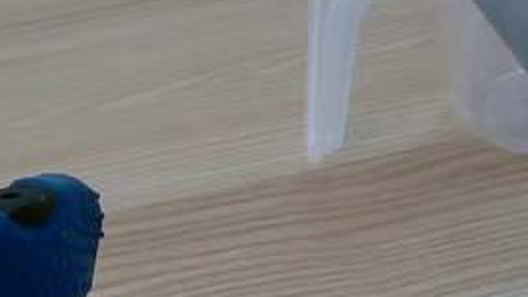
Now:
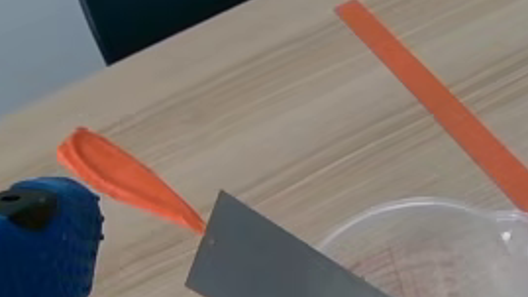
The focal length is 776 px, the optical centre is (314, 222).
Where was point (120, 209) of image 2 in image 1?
out of view
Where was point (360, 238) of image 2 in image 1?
out of view
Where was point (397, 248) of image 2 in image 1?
out of view
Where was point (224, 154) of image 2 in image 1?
out of view
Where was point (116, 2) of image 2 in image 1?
out of view
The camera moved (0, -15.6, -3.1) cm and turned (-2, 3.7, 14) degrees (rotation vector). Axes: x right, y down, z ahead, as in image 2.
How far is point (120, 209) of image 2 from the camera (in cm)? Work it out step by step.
In image 1: out of view, so can't triangulate
Depth by eye ≈ 49.1 cm
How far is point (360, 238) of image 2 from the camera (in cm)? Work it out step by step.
In image 1: out of view, so can't triangulate
Depth by eye ≈ 31.8 cm
